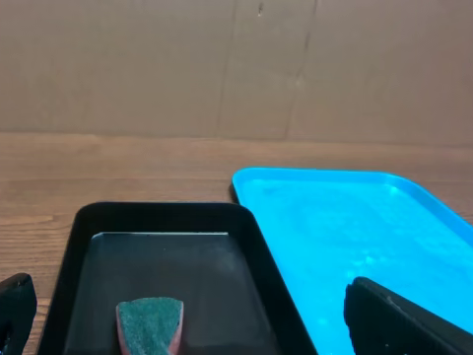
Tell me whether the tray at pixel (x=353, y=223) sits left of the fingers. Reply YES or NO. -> NO
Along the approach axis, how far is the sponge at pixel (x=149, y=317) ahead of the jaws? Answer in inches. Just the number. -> 4.0
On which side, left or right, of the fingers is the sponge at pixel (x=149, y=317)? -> left
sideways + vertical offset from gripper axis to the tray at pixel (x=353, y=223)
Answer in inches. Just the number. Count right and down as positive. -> 8.4, 6.5
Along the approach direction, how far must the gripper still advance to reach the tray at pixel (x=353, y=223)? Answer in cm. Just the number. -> 28.0
